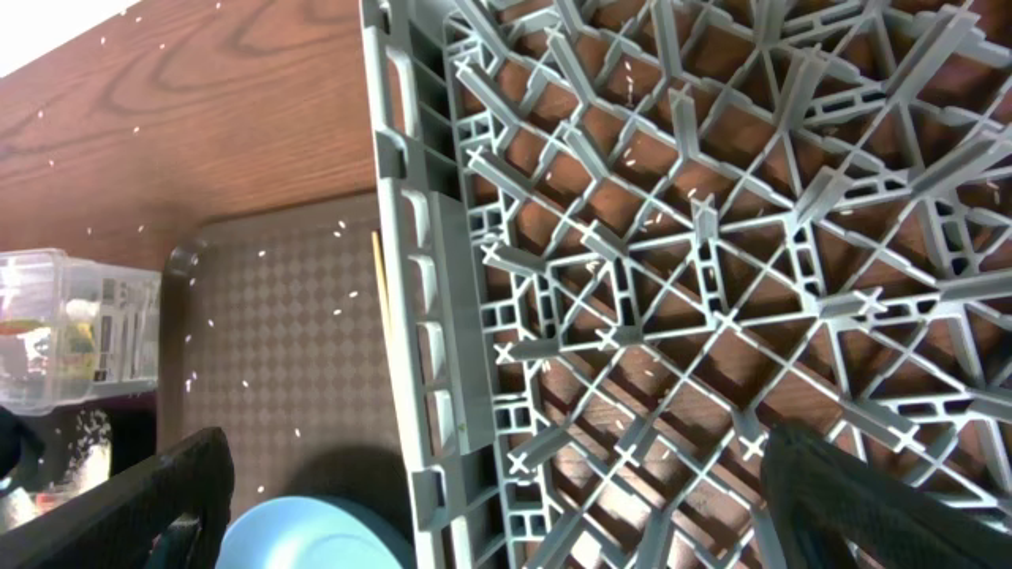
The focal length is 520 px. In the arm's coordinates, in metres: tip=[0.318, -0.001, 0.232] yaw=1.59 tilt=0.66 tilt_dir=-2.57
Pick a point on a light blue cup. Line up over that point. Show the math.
Light blue cup: at (301, 531)
Where the gripper would land: (651, 383)
Error right in the image ≈ -0.256 m
Error up in the image ≈ -0.119 m
Image right, in the arm's axes = (cos(yaw), sin(yaw)) = (cos(1.59), sin(1.59)) = (-0.019, 1.000)
Image up, in the arm's axes = (-sin(yaw), cos(yaw)) = (-1.000, -0.019)
Move = error right * image right + error up * image up = -0.256 * (-0.019, 1.000) + (-0.119) * (-1.000, -0.019) = (0.124, -0.254) m
Target = tip + move = (0.318, -0.001) + (0.124, -0.254) = (0.442, -0.255) m
Length of the move = sqrt(0.124^2 + (-0.254)^2) = 0.283 m
Lined up before moving (within 0.02 m)? 0.283 >= 0.02, so no
